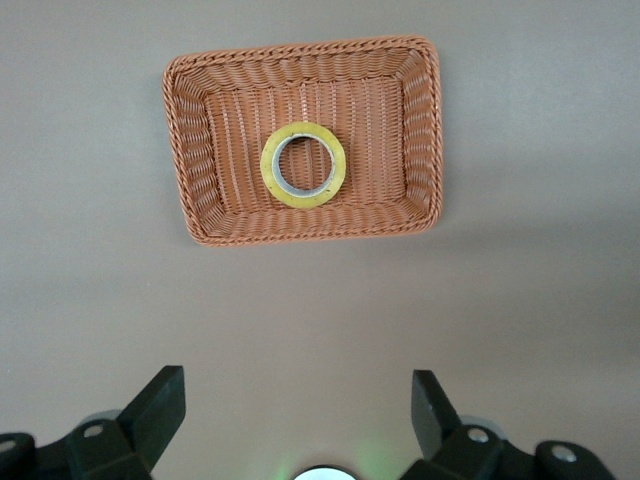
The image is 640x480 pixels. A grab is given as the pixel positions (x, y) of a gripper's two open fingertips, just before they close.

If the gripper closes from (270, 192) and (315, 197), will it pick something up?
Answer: No

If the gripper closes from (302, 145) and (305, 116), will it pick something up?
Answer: Yes

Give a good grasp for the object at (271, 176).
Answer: [[263, 143], [288, 157]]

